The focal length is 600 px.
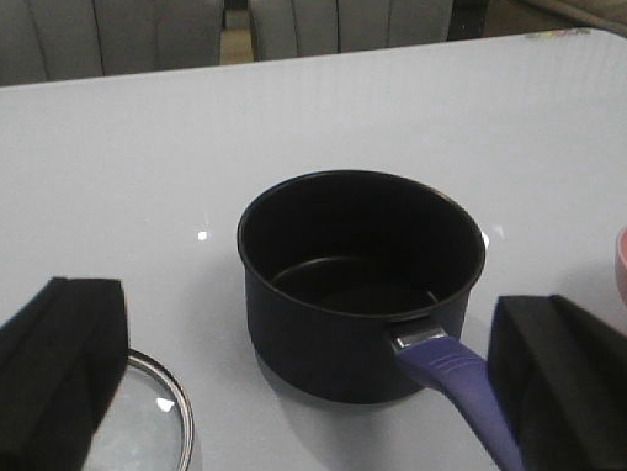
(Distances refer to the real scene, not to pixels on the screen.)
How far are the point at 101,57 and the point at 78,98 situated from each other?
0.515 m

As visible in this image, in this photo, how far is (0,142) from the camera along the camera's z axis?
682mm

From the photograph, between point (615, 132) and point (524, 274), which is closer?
point (524, 274)

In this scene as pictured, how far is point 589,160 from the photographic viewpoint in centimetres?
68.8

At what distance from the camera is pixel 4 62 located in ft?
3.599

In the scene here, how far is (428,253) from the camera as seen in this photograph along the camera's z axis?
1.539ft

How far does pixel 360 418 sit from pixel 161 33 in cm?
103.7

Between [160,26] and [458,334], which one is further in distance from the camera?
[160,26]

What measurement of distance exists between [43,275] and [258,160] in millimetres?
256

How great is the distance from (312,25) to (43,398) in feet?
4.363

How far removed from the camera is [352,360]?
1.225ft

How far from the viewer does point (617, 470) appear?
7.4 centimetres

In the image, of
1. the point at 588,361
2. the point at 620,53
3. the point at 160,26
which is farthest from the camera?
the point at 160,26

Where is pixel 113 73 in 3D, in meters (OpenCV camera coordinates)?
(-0.423, -0.343, 1.262)

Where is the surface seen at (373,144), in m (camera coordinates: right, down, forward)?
(0.072, -0.107, 0.709)

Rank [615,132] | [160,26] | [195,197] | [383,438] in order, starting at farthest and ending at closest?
1. [160,26]
2. [615,132]
3. [195,197]
4. [383,438]

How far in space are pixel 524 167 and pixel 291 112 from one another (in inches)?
11.56

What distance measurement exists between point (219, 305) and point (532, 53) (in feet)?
2.449

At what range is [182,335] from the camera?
0.454m

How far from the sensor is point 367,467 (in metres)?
0.372

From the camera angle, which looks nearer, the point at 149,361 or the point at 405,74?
the point at 149,361

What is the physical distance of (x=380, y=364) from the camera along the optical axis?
14.69 inches

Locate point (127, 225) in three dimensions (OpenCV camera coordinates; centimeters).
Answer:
(-17.3, -1.0, 56.5)
